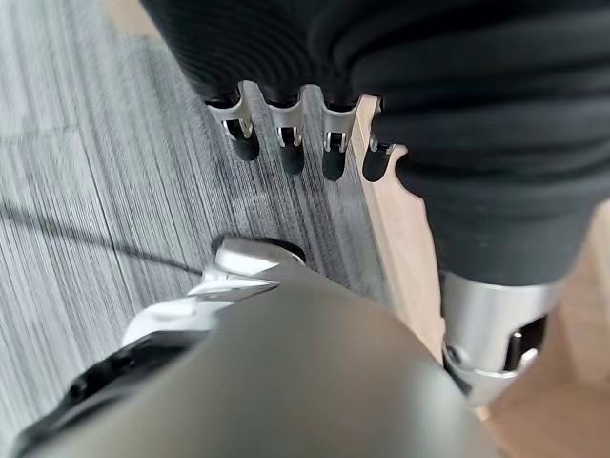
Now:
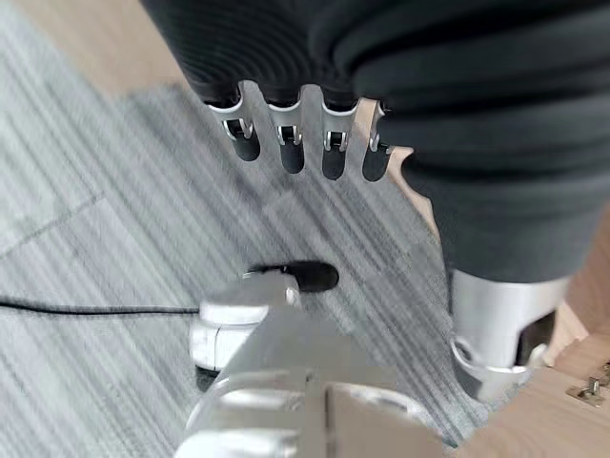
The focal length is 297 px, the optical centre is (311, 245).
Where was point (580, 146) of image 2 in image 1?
on the gripper
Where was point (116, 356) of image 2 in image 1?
[33, 291]
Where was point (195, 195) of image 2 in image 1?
[171, 162]
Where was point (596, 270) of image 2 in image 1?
hidden
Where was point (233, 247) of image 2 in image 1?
[190, 227]
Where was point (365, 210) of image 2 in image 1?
[331, 239]
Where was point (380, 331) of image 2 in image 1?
hidden
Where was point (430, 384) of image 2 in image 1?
hidden
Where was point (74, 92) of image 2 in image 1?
[87, 11]
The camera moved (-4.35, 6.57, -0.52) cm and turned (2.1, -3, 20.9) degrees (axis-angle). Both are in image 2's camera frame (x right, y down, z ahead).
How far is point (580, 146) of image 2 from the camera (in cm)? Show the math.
Same point in image 1: it moves with the camera, so can't triangulate
Depth by eye: about 4.2 cm
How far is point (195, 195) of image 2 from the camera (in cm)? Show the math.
Same point in image 1: (171, 162)
Lens distortion: small
Corrected for the turn = (171, 162) rotated by (-2.1, 3, -20.9) degrees = (172, 226)
Disparity in y = 226 - 195 = 31 px
Pixels from centre = 226 - 245 = -19 px
Depth = (focal length * move down - pixels from centre * move ahead) / disparity = (297 * 6.57 - (-19) * (-0.52)) / 31 = (1951.29 - 9.88) / 31 = 1941.41 / 31 = 62.6 cm
